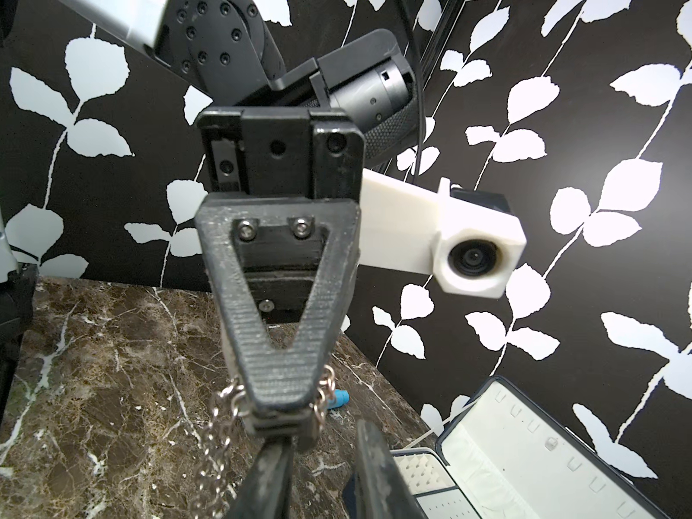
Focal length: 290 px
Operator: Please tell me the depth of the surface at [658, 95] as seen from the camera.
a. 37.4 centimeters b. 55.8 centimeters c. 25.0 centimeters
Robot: b
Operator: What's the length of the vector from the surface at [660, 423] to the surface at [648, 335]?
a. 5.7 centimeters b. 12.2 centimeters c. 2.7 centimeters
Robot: b
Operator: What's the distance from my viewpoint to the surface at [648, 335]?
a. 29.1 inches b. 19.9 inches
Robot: b
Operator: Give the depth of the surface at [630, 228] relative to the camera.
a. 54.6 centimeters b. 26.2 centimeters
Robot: a
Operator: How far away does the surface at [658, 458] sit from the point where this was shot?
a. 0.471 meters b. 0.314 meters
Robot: a
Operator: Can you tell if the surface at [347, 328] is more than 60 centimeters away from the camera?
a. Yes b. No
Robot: a
